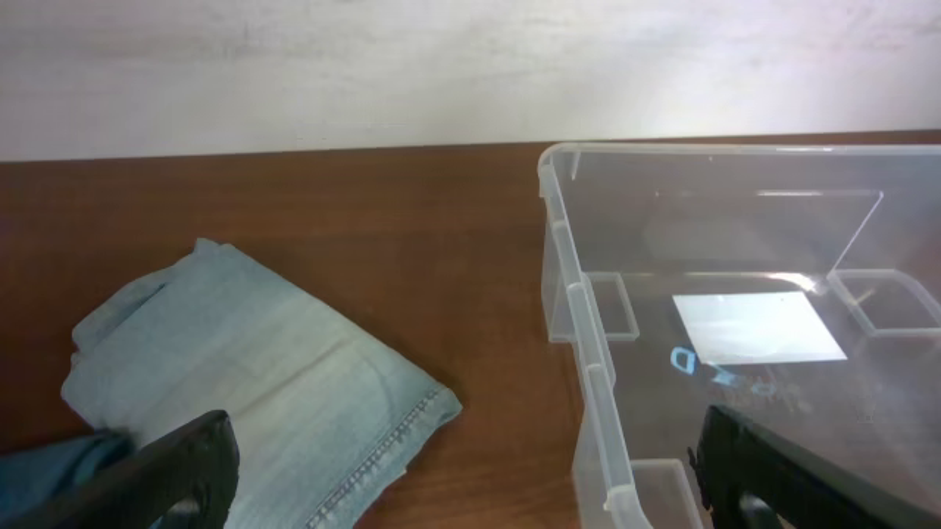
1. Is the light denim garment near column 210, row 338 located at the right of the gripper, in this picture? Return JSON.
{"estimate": false}
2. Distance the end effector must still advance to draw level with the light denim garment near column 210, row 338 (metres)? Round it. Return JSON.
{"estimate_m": 0.21}
